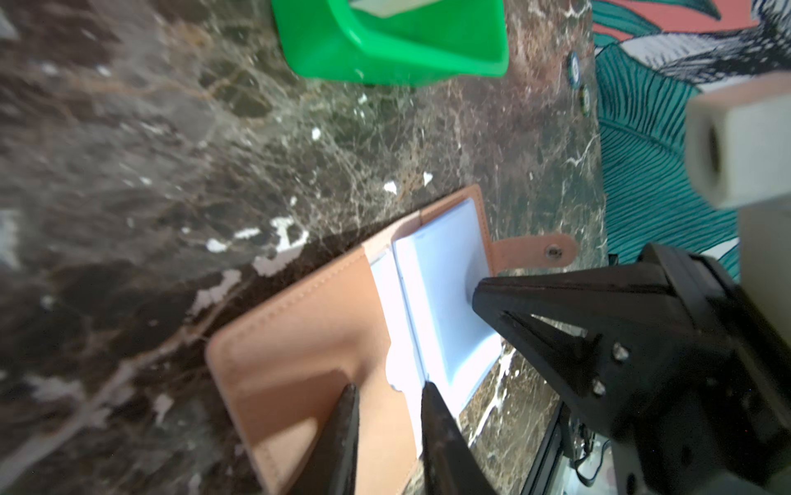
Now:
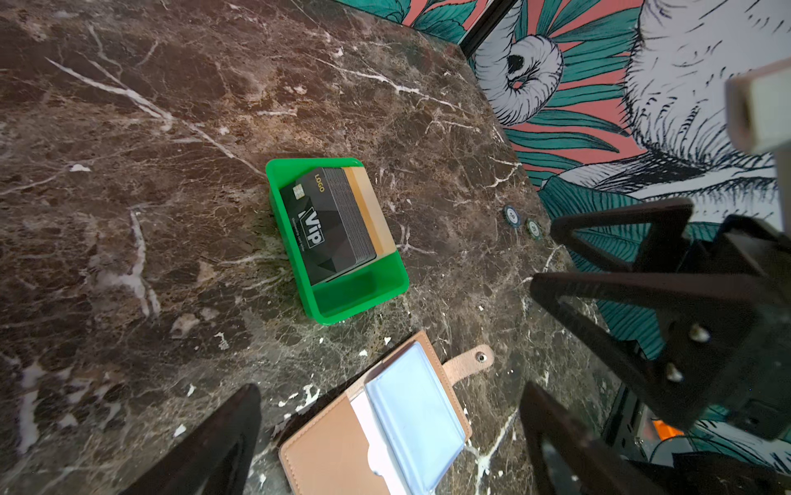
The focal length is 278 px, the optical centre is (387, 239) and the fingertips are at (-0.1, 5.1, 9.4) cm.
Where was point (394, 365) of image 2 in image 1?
[438, 224]
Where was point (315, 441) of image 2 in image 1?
[293, 332]
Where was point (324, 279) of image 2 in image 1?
out of view
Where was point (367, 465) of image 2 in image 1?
[384, 373]
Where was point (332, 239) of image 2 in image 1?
out of view
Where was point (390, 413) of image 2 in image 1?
[426, 298]
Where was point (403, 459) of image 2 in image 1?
[431, 370]
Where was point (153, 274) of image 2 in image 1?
out of view
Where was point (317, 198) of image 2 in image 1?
out of view
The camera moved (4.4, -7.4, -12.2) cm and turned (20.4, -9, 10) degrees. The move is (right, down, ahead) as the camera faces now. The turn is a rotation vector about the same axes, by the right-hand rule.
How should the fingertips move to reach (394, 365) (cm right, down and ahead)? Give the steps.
Same point in image 1: (438, 224)
Lens distortion: small
Without the rotation = (438, 224) rotated by (-20.4, 9, -10) degrees = (494, 313)
Disparity in x = 494 - 394 = 100 px
Pixels from centre = 494 - 387 = 107 px
Depth = (focal length · move right - pixels from centre · move ahead) / disparity = (278 · 4.4 - 107 · (-12.2)) / 100 = (1223.2 - (-1305.4)) / 100 = 2528.6 / 100 = 25.3 cm
Right of the camera ≈ 0.6 cm
Down from the camera ≈ 10.8 cm
Offset = (right, down, depth) - fingertips = (0.6, 10.8, 25.3) - (-0.1, 5.1, 9.4) = (0.7, 5.7, 15.9) cm
Would the fingertips close on that exact spot? no
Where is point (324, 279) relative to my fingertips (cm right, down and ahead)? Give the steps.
Same point in image 1: out of view, so can't triangulate
Estimated depth ≈ 22.7 cm
Right of the camera ≈ -5.2 cm
Down from the camera ≈ 3.1 cm
Offset = (right, down, depth) - fingertips = (-5.2, 3.1, 22.7) - (-0.1, 5.1, 9.4) = (-5.1, -2.0, 13.3) cm
Would the fingertips close on that exact spot? no
